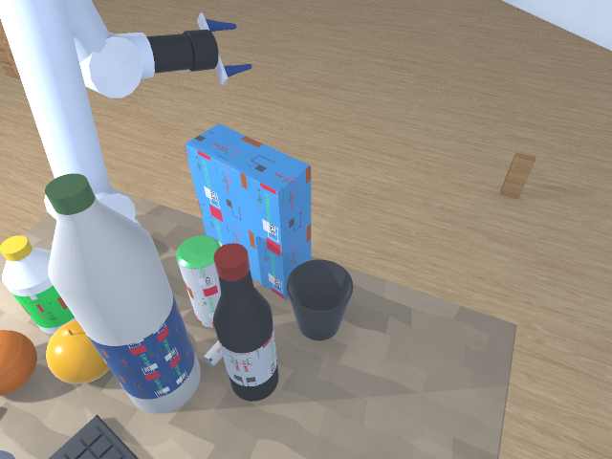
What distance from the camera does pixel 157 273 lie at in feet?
1.291

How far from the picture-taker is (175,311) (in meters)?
0.446

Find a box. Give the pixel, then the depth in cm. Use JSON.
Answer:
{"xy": [253, 202], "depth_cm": 52.8}

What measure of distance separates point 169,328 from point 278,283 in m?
0.202

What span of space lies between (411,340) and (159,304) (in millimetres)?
337

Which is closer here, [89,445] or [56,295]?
[89,445]

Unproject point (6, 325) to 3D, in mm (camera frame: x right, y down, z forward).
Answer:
(-415, 133, 602)

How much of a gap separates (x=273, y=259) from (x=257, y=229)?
0.048 m

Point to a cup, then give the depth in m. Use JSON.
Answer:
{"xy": [319, 295], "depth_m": 0.606}

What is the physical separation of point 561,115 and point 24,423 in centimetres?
271.4

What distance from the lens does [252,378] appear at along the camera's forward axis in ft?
1.583

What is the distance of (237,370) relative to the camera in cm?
47.2

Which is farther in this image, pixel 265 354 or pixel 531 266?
pixel 531 266

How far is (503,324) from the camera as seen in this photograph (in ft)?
1.958

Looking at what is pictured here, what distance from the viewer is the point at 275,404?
52.1cm

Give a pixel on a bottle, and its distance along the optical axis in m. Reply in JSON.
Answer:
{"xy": [120, 296], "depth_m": 0.363}

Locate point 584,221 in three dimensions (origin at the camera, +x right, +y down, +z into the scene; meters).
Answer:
(1.160, -0.034, 1.810)

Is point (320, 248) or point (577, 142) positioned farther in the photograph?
point (577, 142)

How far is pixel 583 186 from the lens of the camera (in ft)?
6.453

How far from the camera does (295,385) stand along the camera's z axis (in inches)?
21.16
